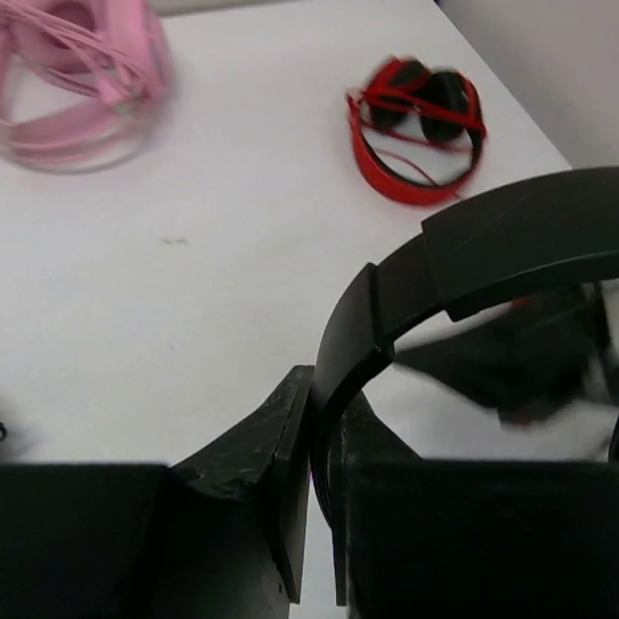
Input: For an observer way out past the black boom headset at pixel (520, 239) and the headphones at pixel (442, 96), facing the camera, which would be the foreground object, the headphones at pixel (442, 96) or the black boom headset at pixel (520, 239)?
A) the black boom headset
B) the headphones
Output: B
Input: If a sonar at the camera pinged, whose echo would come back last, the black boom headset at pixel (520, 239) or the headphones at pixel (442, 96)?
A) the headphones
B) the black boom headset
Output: A
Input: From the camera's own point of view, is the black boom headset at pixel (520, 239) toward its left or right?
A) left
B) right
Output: B
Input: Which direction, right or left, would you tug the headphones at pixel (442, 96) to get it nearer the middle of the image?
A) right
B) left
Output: B
